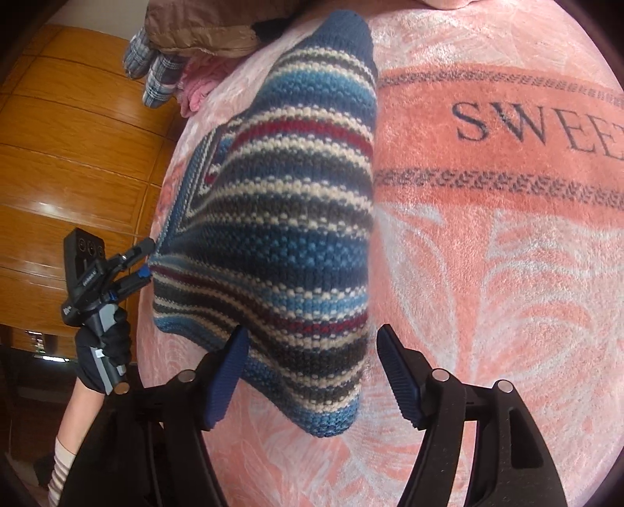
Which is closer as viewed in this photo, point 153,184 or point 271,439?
point 271,439

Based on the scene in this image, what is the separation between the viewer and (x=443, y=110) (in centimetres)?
13.7

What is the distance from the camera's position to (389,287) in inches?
5.82

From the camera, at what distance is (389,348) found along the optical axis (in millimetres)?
106

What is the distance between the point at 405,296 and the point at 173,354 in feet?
1.357

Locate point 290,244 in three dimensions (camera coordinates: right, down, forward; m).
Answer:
(-0.010, -0.010, 0.113)

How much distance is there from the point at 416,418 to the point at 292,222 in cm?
9.9

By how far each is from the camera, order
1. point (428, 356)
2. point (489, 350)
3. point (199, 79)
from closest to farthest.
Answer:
point (489, 350)
point (428, 356)
point (199, 79)

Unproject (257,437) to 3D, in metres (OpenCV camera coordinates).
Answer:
(-0.061, 0.191, 0.211)

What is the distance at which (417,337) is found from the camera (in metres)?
0.130

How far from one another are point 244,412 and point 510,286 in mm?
277

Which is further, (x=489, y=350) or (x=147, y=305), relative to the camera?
(x=147, y=305)

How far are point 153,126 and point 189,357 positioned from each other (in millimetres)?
1813

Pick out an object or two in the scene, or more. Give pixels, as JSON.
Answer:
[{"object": "plaid cloth", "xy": [152, 70]}, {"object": "orange wooden panelled wall", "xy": [70, 155]}]

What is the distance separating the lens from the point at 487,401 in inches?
2.44

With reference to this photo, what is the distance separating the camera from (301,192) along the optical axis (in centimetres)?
11.0

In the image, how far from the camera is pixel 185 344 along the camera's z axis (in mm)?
333

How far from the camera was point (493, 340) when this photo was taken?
0.332ft
